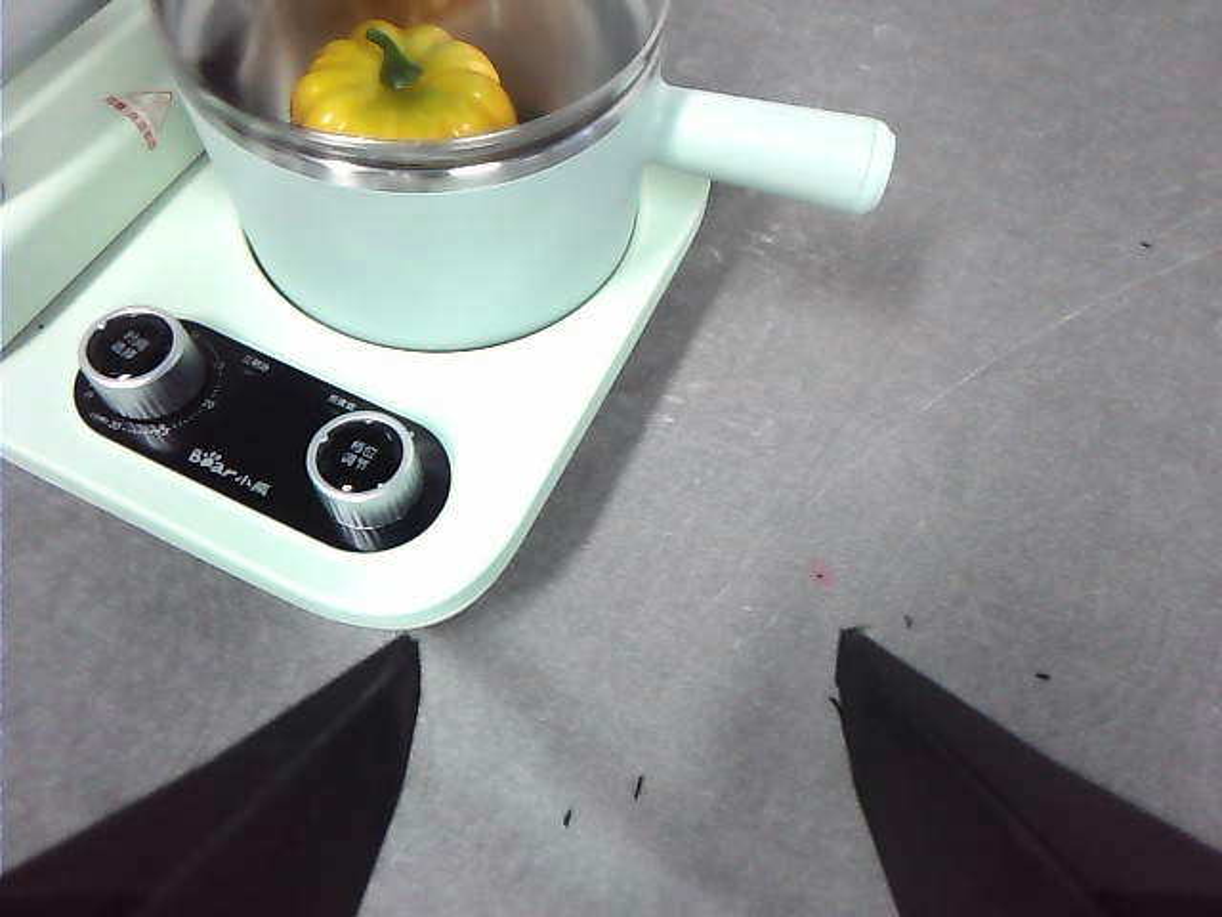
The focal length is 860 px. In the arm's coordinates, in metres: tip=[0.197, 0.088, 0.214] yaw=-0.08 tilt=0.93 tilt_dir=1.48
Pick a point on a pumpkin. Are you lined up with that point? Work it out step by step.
Pumpkin: pixel (403, 86)
Going straight down, the gripper lands at: (612, 855)
Offset right in the image ≈ -0.076 m
Offset up in the image ≈ 0.228 m
Image right, in the arm's axes = (cos(yaw), sin(yaw)) = (cos(-0.08), sin(-0.08)) = (0.997, -0.080)
Image up, in the arm's axes = (-sin(yaw), cos(yaw)) = (0.080, 0.997)
Move = offset right · image right + offset up · image up = -0.076 · (0.997, -0.080) + 0.228 · (0.080, 0.997) = (-0.058, 0.233) m
Goal = tip + move = (0.197, 0.088) + (-0.058, 0.233) = (0.139, 0.321) m
Length of the move = √((-0.058)² + 0.233²) = 0.240 m
Lined up (within 0.02 m)? 0.240 ≥ 0.02, so no
